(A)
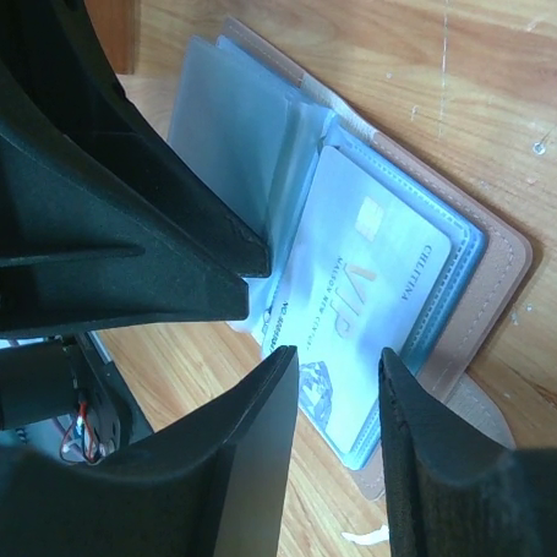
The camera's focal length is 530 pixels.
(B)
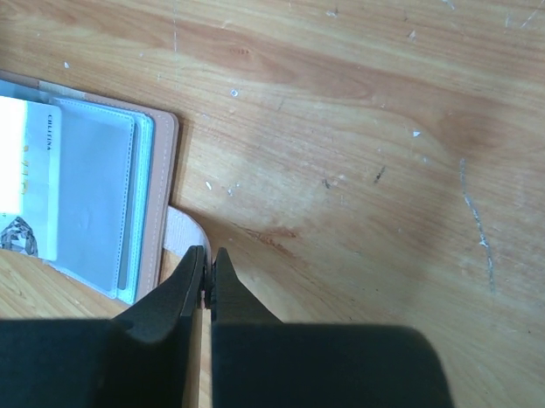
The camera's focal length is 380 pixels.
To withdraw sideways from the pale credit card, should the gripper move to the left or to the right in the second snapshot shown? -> right
